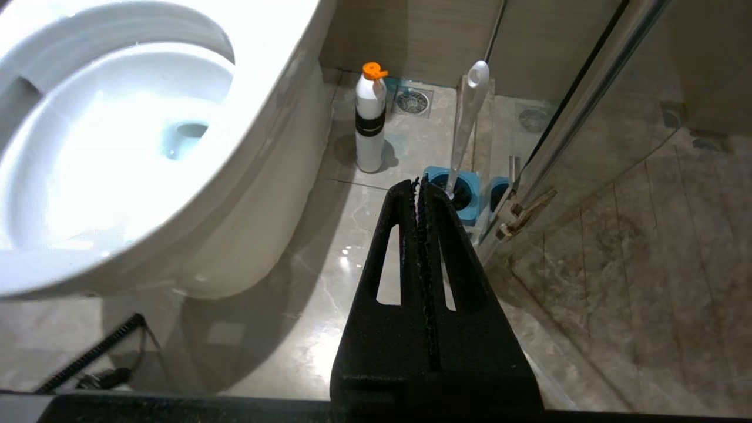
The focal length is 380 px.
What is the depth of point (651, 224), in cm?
82.8
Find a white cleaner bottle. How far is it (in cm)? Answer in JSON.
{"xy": [372, 87], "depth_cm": 67.9}
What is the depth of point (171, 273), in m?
0.446
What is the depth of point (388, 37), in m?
0.937
